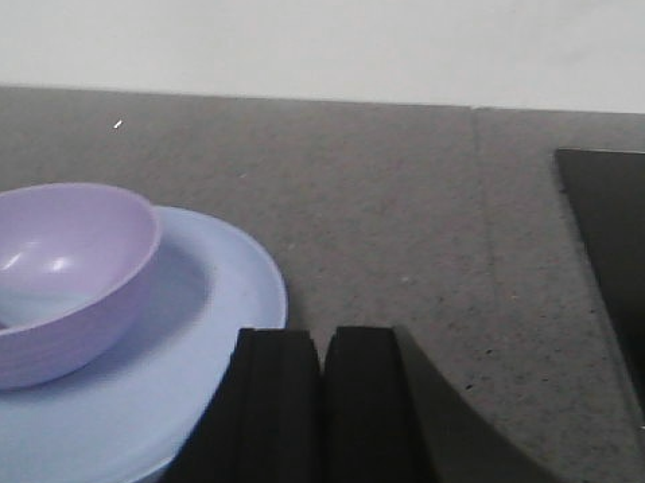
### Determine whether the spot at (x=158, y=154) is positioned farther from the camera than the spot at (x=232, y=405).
yes

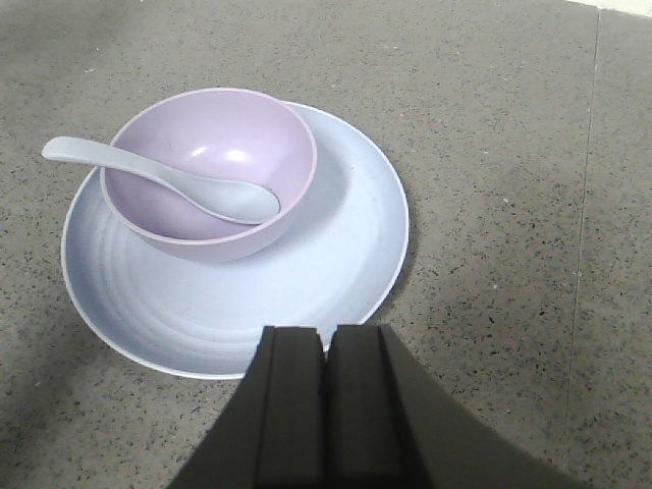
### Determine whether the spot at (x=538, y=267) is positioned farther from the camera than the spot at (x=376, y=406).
yes

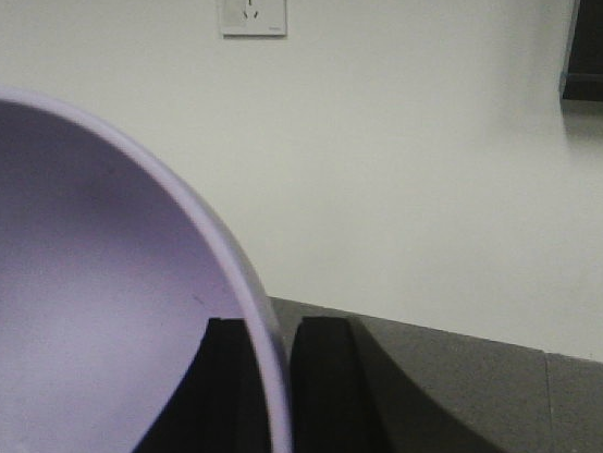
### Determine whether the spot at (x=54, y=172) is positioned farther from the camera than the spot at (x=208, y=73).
no

